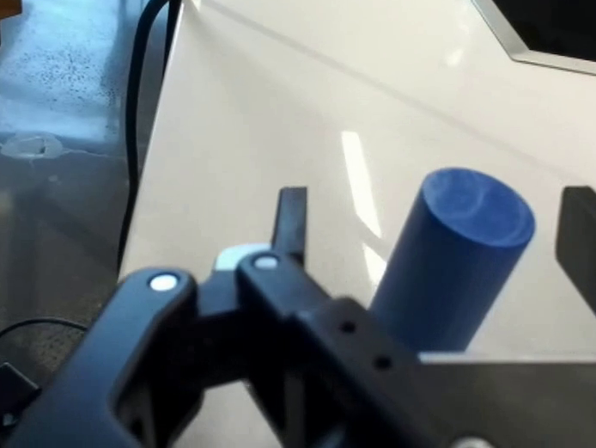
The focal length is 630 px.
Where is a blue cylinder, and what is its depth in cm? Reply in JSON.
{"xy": [456, 259], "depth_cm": 13.7}
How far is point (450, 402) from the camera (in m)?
0.08
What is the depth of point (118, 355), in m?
0.10
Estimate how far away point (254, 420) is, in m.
0.16
